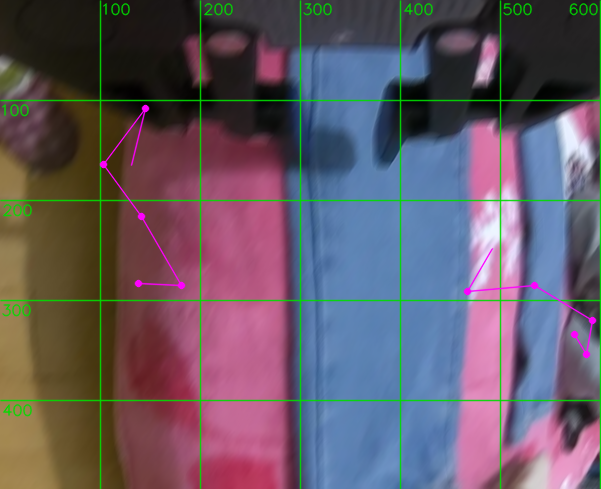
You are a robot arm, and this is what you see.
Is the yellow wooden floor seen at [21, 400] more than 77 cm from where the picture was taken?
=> no
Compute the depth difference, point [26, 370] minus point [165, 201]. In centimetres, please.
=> 30.9 cm
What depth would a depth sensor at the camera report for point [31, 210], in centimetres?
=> 48.3 cm
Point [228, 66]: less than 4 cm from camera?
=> no
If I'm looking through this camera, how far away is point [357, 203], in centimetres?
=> 17.4 cm
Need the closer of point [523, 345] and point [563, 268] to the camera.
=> point [523, 345]
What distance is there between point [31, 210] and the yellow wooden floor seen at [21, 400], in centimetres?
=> 28.6 cm
